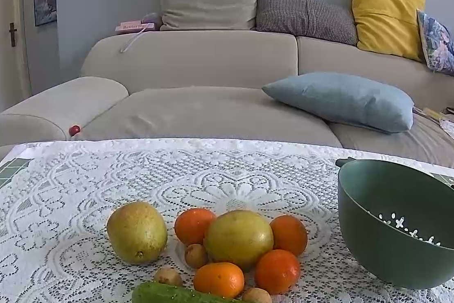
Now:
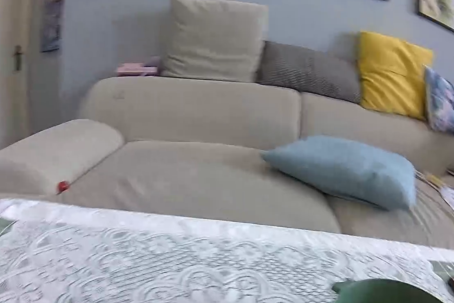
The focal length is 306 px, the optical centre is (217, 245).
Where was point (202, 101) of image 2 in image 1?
[202, 49]
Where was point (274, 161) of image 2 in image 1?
[276, 92]
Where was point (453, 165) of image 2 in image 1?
[453, 105]
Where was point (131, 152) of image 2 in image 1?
[137, 97]
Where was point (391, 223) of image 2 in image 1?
[393, 145]
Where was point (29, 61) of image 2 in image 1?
[24, 36]
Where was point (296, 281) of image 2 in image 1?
[304, 178]
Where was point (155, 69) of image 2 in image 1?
[153, 25]
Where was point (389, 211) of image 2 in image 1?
[390, 134]
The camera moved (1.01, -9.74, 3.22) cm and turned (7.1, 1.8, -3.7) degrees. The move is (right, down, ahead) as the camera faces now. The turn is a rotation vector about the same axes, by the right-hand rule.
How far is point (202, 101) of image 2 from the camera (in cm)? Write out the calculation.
In image 1: (202, 49)
Lens distortion: too large to triangulate
Estimated depth ≈ 118.9 cm
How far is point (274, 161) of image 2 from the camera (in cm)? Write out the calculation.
In image 1: (276, 92)
Lens distortion: too large to triangulate
Estimated depth ≈ 83.3 cm
